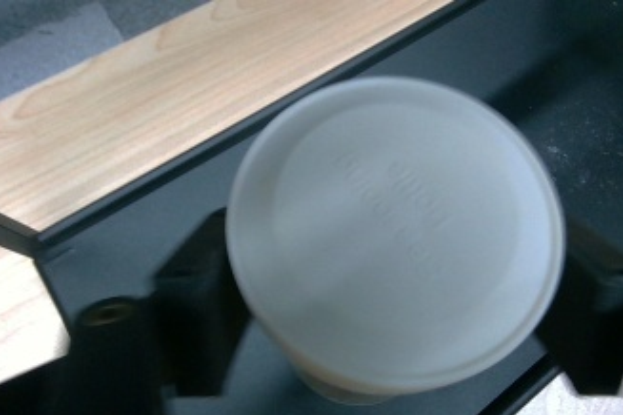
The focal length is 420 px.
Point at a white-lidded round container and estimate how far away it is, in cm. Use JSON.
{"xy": [397, 221], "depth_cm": 8.2}
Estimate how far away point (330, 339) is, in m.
0.074
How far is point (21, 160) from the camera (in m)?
0.266
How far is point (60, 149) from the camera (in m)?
0.270
